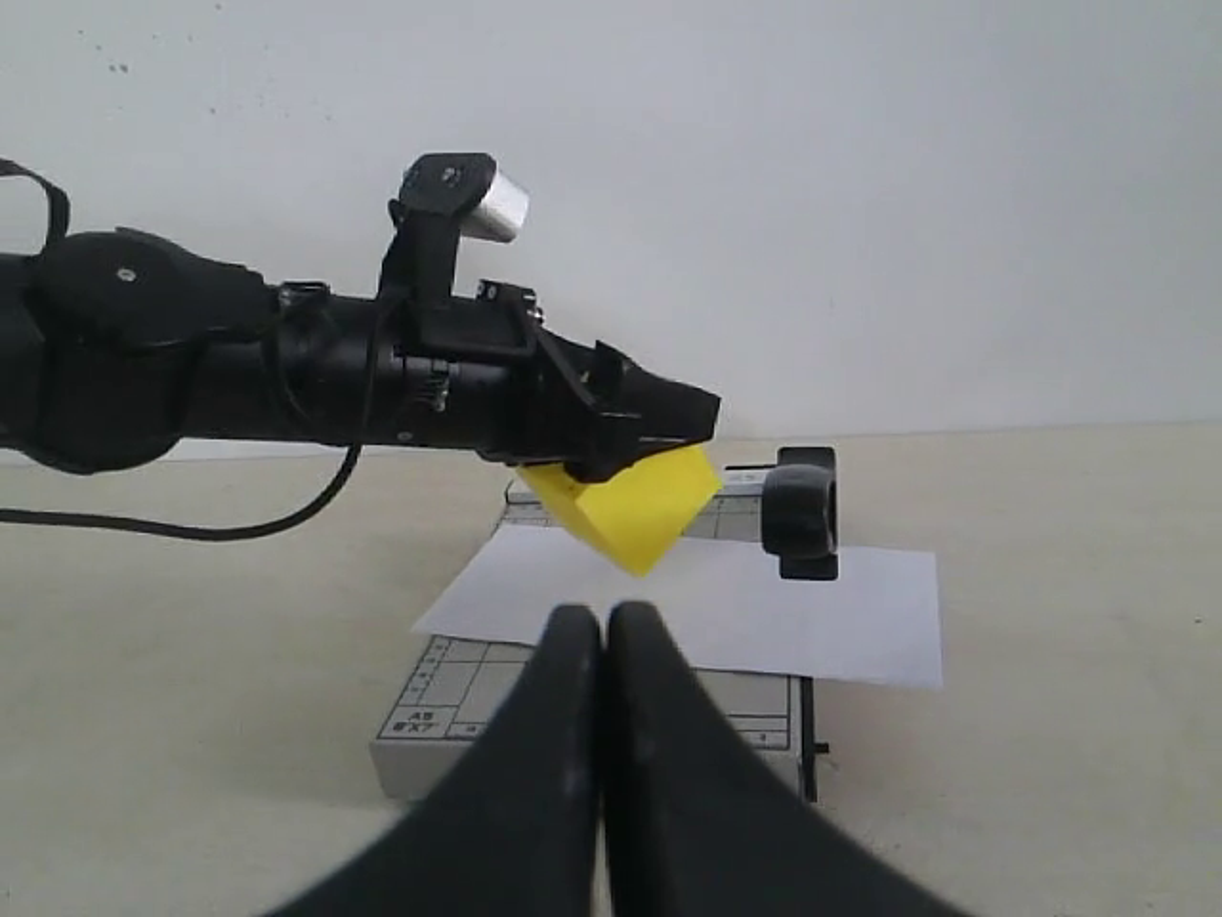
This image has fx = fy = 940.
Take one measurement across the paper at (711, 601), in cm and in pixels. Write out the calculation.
Real size ≈ 24.3 cm
Edge pixels: (455, 579), (939, 621)
Size in the image = √((939 - 455)² + (621 - 579)²) = 486 px
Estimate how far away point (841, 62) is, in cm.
58.0
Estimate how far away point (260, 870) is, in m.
0.390
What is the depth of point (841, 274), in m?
0.639
